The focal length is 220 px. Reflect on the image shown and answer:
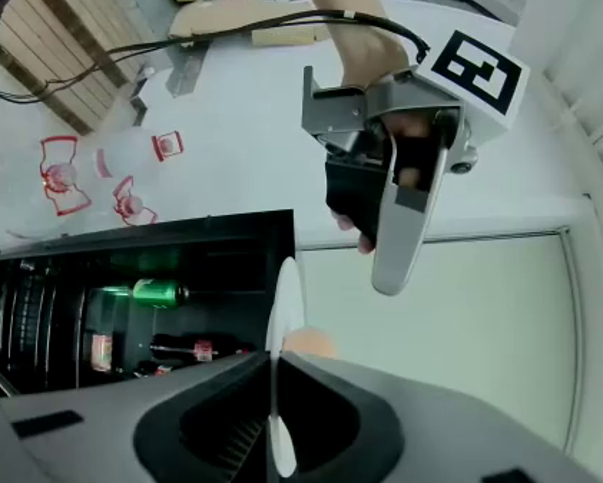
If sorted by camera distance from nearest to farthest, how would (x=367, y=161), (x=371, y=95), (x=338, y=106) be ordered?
1. (x=371, y=95)
2. (x=338, y=106)
3. (x=367, y=161)

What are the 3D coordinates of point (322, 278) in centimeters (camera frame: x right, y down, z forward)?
(9.2, 15.8, 91.6)

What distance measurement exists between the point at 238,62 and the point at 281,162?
0.886m

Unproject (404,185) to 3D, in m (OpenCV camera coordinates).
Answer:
(0.069, -0.037, 0.137)

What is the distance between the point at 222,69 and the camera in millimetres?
1070

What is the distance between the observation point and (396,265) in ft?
0.469

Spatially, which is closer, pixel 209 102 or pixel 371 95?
pixel 371 95

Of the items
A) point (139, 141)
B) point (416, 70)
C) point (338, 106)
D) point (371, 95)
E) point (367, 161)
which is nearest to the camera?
point (416, 70)

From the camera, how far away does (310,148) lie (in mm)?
903

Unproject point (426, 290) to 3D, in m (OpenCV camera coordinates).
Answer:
(0.538, 0.207, 0.872)

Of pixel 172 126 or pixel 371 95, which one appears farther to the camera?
pixel 172 126

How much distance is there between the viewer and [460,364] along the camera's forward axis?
2.540ft

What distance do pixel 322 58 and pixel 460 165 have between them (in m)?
1.459

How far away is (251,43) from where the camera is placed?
1183mm

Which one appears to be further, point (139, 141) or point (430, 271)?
point (430, 271)

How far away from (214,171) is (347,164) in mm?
826

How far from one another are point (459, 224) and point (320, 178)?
0.593 metres

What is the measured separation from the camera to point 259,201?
0.825 metres

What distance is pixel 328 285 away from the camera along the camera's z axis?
90.7 cm

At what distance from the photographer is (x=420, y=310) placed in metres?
0.852

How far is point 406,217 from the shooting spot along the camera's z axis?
0.134 metres

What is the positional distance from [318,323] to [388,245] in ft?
2.624

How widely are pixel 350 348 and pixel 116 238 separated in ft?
2.869
